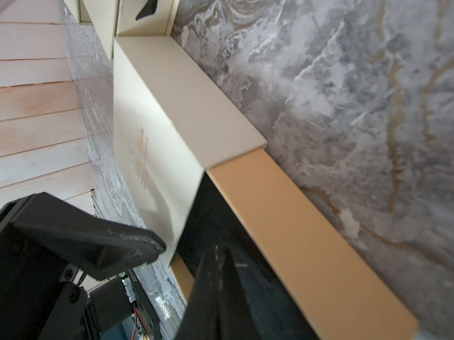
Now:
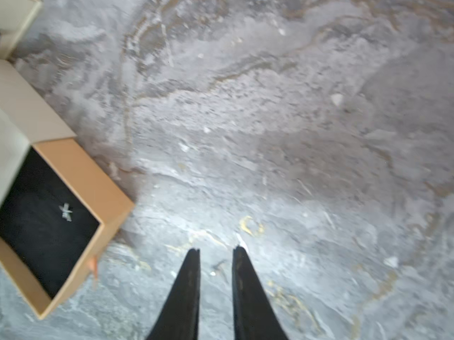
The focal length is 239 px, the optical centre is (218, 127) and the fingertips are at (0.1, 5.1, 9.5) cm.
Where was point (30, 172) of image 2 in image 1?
[207, 206]
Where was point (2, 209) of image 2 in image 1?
[183, 240]
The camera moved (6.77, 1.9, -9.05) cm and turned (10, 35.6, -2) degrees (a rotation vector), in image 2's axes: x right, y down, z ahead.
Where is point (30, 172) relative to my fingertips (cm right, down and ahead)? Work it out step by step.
Same point in image 1: (207, 206)
Lens distortion: small
With the camera's turn undone = (207, 206) rotated by (-10, -35.6, 2) degrees = (13, 285)
Shift in y = 285 - 172 = 113 px
Pixels from centre = 285 - 127 = 158 px
Depth = (focal length * move down - pixels from centre * move ahead) / shift = (239 * 1.9 - 158 * (-9.05)) / 113 = (454.1 - (-1429.9)) / 113 = 1884 / 113 = 16.7 cm
Right of the camera = (x - centre x) * depth / focal length = (30 - 218) * 16.7 / 239 = -13.1 cm
Down from the camera = (y - centre y) * depth / focal length = (172 - 127) * 16.7 / 239 = 3.1 cm
Offset = (right, down, depth) - fingertips = (-13.1, 3.1, 16.7) - (0.1, 5.1, 9.5) = (-13.2, -2.0, 7.2) cm
Between the fingers? no
